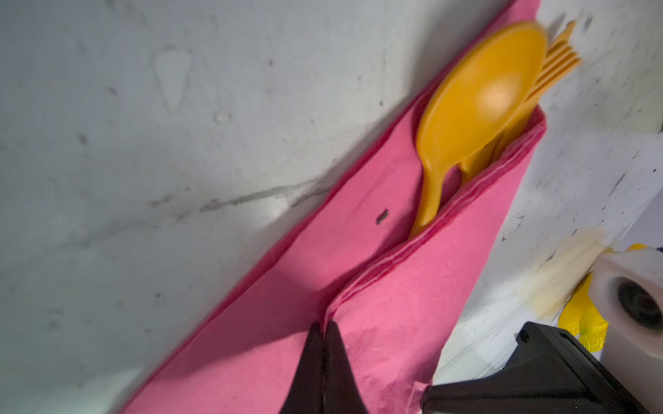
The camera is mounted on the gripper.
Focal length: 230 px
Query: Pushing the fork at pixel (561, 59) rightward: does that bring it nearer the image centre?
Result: no
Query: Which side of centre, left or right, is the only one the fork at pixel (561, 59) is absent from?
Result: left
